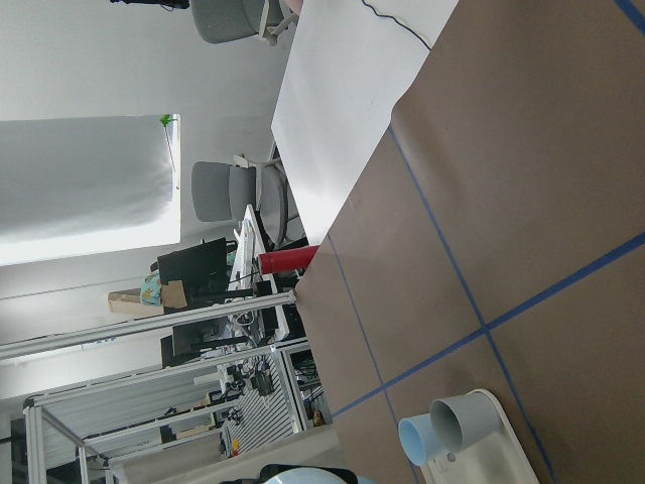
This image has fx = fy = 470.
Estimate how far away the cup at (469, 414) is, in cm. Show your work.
True size ~ 9.6 cm
Endpoints: (434, 432), (492, 403)
Apparent size = sqrt((492 - 434)**2 + (432 - 403)**2) = 65 px
Depth = focal length * true size / apparent size = 470 * 9.6 / 65 = 69.4 cm
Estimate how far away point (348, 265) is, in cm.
110.5
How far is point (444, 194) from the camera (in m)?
0.736
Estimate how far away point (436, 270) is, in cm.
78.6
